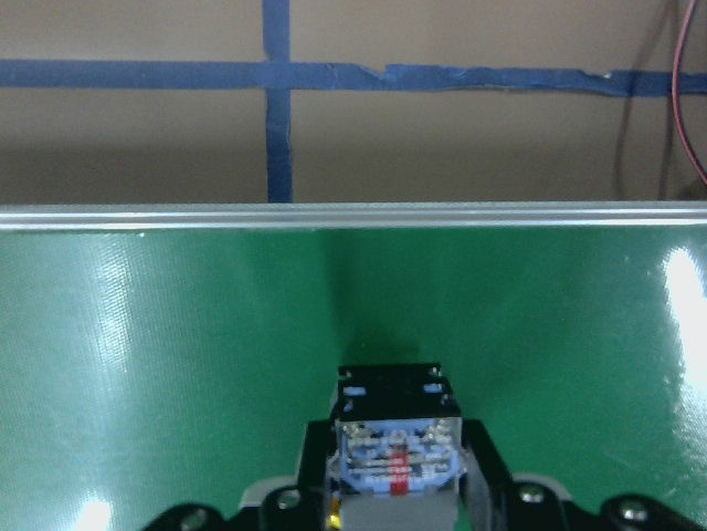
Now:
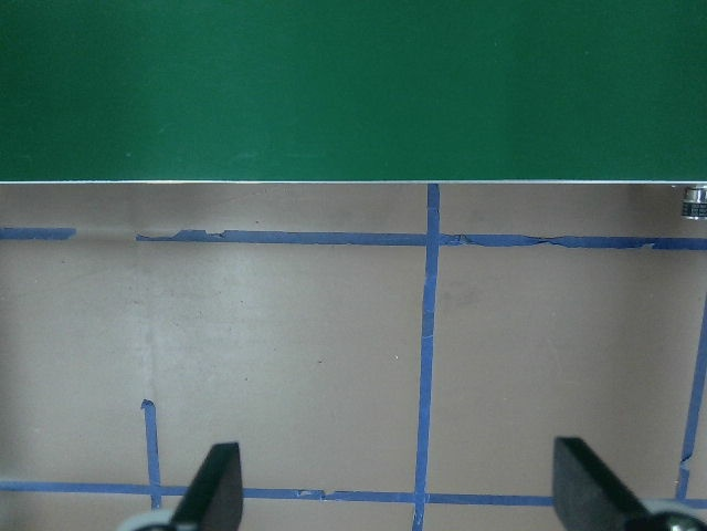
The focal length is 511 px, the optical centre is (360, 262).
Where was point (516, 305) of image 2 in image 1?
out of view
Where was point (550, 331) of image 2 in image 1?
out of view
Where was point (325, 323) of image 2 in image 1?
out of view
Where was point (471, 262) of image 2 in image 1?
out of view
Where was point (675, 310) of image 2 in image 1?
out of view
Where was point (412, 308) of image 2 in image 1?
out of view
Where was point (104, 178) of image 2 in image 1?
out of view
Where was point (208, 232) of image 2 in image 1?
out of view
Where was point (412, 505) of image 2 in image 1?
out of view
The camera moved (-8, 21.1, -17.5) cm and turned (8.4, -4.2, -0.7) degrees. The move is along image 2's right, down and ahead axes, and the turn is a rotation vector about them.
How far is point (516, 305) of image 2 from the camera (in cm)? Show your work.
Same point in image 1: out of view, so can't triangulate
Depth ≈ 43.8 cm
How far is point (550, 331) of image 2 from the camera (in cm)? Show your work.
Same point in image 1: out of view, so can't triangulate
Depth ≈ 44.2 cm
